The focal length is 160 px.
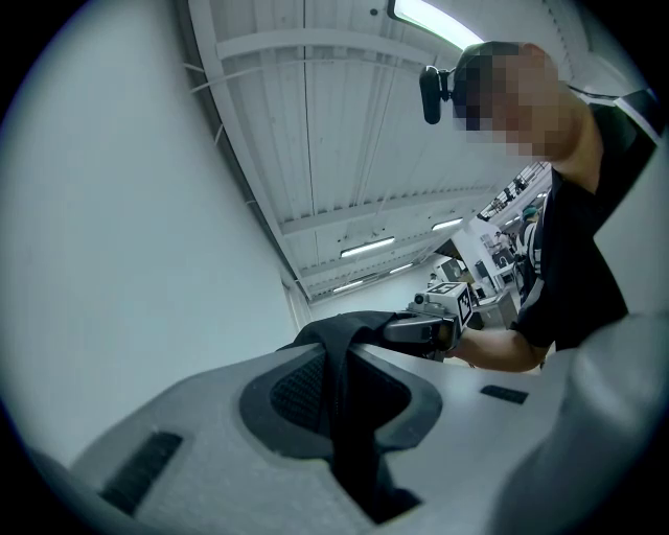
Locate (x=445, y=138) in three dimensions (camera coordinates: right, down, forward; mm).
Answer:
(1425, -1662, 1446)

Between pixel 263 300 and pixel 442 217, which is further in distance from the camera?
pixel 442 217

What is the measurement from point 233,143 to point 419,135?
1883mm

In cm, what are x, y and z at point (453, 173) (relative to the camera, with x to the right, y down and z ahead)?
(207.8, -164.6, 216.4)

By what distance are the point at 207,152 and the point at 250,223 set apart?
78.2 centimetres

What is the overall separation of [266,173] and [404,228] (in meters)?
3.250

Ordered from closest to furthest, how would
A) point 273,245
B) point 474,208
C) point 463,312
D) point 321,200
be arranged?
point 463,312, point 321,200, point 273,245, point 474,208

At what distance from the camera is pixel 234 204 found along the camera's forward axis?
3.408 ft

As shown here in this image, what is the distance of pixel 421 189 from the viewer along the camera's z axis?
2371mm

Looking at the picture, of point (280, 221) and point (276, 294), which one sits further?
point (280, 221)

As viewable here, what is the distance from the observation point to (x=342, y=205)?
7.106ft

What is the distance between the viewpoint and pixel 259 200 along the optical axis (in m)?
1.360

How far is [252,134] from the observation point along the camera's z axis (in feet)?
3.099

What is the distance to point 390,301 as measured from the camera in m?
5.337

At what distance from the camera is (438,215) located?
3584 mm

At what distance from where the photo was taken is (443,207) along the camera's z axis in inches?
127.13

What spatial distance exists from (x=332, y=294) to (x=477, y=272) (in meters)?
5.106

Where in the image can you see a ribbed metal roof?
[315, 116]
